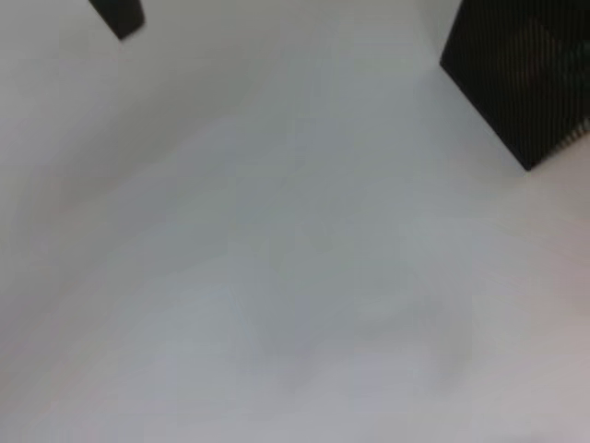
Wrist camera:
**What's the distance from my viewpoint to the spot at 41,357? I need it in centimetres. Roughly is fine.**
Approximately 26 centimetres.

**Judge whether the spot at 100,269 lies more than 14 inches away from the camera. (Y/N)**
N

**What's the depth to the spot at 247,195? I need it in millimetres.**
Around 274 millimetres.

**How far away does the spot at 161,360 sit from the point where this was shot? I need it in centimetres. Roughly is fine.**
The depth is 26 centimetres.

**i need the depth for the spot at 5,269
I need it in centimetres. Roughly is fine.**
27 centimetres, roughly.

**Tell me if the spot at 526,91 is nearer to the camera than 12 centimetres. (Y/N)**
N

